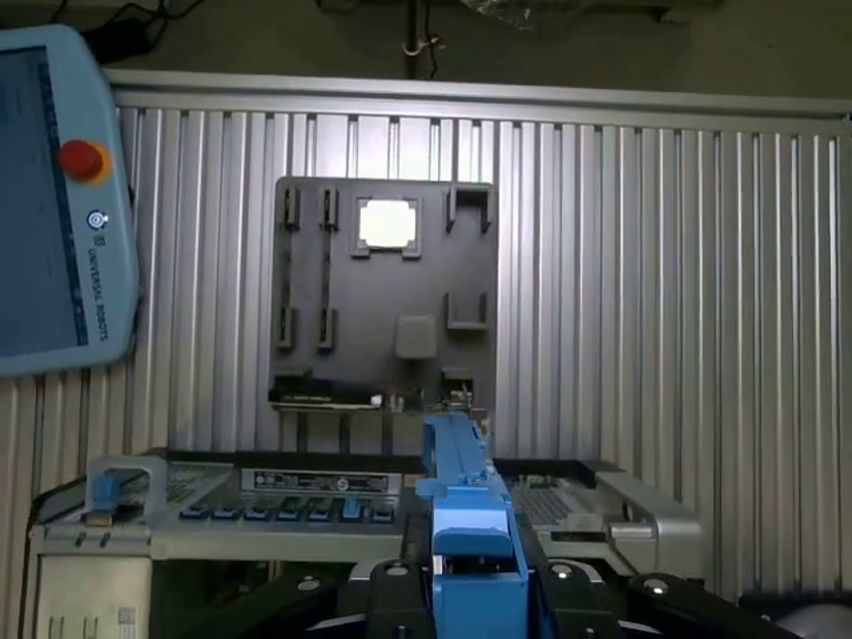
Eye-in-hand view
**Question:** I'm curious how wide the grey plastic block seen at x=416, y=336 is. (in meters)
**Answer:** 0.026 m.

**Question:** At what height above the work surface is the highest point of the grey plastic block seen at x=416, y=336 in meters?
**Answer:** 0.143 m.

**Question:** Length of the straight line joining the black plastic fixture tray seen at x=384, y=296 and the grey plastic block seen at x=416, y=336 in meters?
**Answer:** 0.141 m.

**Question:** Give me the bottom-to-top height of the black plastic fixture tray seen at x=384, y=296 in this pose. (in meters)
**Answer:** 0.142 m.

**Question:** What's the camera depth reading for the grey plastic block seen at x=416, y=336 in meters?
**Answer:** 0.347 m.

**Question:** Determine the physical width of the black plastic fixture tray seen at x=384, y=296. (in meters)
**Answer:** 0.201 m.

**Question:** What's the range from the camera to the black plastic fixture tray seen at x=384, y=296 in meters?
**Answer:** 0.480 m.

